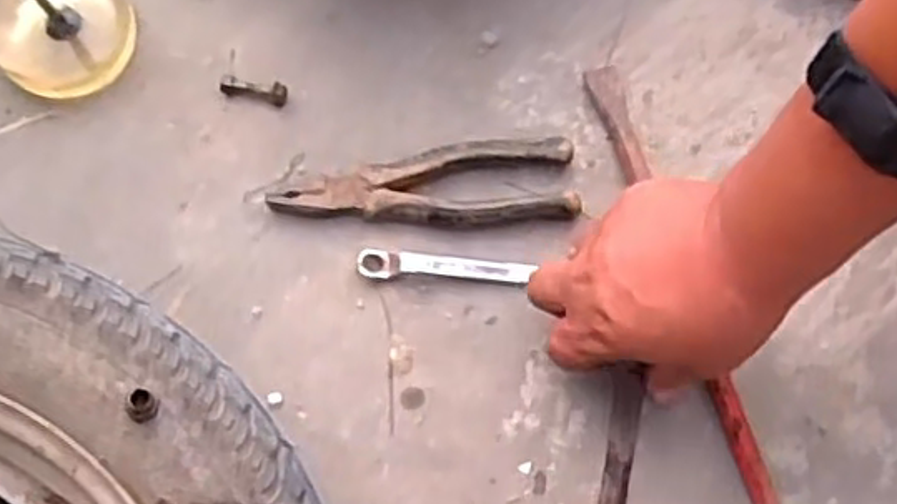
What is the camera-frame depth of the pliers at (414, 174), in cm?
57.0
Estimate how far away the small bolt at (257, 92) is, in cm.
58.6
